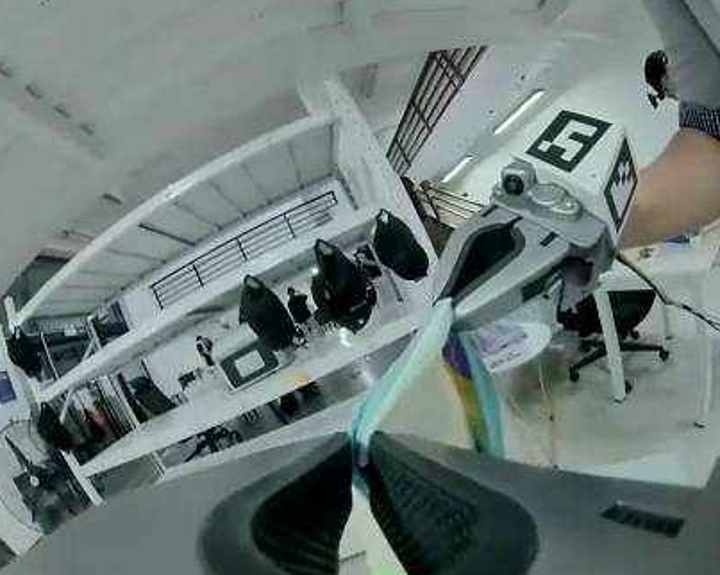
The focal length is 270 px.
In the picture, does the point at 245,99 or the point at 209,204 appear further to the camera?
the point at 245,99

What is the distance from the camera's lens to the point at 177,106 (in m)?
1.333

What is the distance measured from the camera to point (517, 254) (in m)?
0.183

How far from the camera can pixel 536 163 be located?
0.602 ft

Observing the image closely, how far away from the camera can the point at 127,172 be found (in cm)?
138.0

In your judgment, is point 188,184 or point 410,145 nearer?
point 188,184

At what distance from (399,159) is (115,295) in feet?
20.266

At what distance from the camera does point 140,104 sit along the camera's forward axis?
124.0cm

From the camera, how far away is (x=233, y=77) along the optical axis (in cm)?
136.6

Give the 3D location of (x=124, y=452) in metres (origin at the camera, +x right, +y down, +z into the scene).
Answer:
(-1.030, 0.708, 0.809)

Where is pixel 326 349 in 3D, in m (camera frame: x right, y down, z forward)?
(-0.136, 0.247, 1.050)

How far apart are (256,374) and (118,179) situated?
1643 mm

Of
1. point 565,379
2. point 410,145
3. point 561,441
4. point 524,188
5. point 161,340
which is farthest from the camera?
point 410,145

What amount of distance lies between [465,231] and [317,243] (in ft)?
2.340

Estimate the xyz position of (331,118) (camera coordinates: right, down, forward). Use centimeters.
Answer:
(-10.3, -63.5, 92.1)

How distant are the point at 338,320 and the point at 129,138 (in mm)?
1843

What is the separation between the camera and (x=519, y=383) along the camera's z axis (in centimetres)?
158.3

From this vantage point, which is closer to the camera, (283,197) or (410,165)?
(283,197)

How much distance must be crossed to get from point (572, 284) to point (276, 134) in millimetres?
1027

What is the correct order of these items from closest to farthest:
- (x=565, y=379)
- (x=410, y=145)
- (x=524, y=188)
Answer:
1. (x=524, y=188)
2. (x=565, y=379)
3. (x=410, y=145)

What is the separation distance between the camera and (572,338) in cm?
169.4

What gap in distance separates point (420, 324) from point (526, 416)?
1201mm

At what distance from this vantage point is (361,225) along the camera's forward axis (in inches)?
39.04
